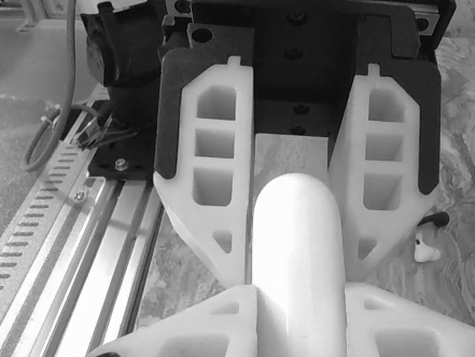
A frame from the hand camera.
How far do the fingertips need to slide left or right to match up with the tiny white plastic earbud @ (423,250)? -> 0.107m to the right
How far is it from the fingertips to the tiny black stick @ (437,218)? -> 0.329m
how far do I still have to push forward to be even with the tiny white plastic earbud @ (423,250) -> 0.216m
